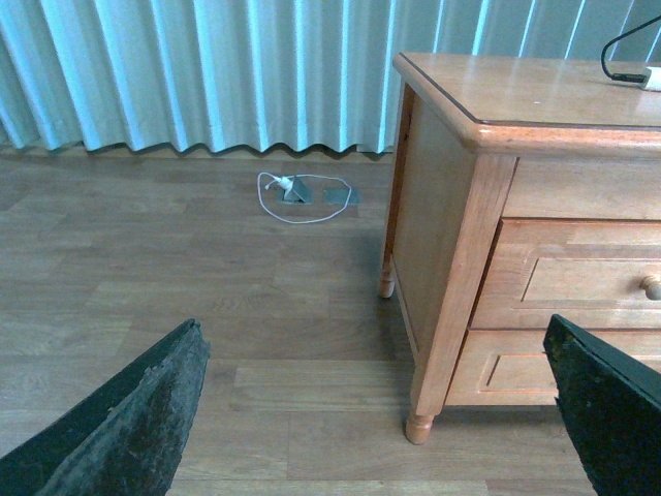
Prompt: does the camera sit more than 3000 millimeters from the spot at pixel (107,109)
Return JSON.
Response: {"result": false}

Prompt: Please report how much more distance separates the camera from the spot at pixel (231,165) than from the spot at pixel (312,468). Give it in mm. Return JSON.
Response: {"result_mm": 935}

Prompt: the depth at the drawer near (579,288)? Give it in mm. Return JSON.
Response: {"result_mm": 451}

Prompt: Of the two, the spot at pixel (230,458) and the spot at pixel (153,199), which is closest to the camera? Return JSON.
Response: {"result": "spot at pixel (230,458)"}

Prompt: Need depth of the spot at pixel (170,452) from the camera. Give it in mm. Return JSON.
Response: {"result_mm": 88}

